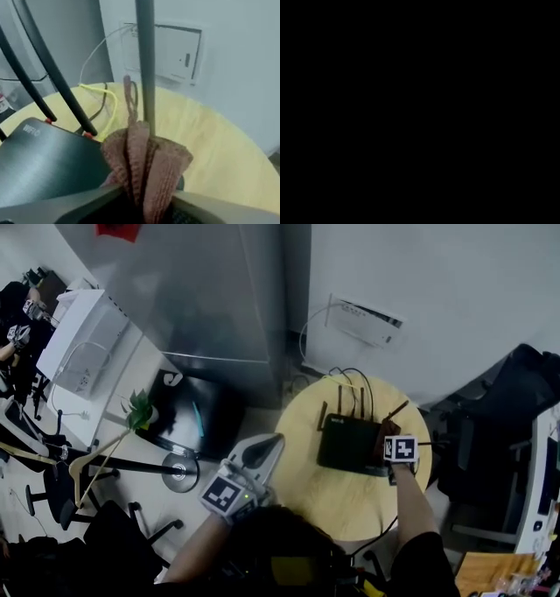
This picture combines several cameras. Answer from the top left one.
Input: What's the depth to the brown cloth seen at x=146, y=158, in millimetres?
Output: 87
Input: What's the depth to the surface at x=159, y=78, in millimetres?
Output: 575
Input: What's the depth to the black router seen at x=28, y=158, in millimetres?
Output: 142
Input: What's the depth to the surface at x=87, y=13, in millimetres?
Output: 609
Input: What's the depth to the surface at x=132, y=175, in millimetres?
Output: 86
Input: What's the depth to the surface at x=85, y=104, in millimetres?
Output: 282
